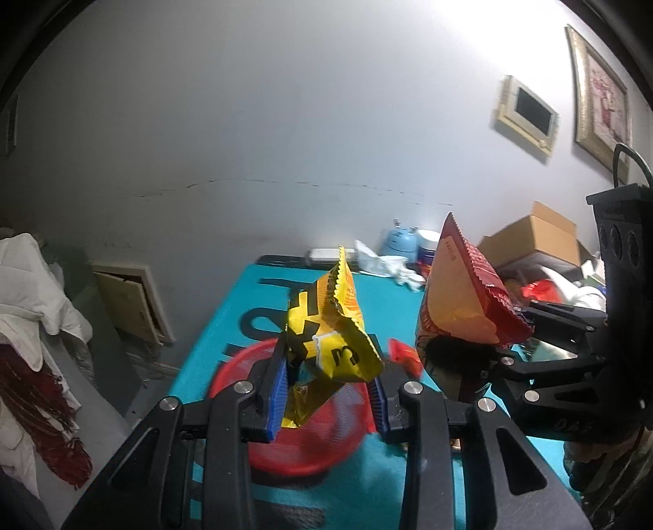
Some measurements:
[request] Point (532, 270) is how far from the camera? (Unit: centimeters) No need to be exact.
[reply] 47
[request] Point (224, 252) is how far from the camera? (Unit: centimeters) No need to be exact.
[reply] 68
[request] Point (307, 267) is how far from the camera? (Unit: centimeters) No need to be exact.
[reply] 60
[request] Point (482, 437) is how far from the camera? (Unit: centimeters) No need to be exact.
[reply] 5
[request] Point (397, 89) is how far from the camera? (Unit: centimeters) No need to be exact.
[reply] 44
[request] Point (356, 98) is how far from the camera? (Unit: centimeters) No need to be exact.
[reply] 47
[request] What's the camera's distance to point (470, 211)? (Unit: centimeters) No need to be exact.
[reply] 58
